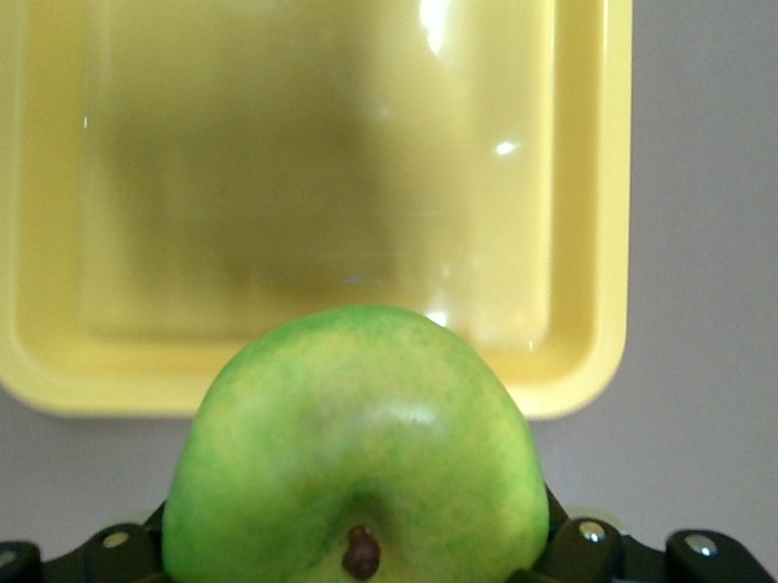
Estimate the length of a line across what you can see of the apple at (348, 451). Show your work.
Real size ≈ 6.9 cm
Opposite edges: (181, 451), (536, 451)
Size in pixels = 536 − 181 = 355 px
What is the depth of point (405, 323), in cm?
10.9
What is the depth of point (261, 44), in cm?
24.0
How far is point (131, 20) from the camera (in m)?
0.24
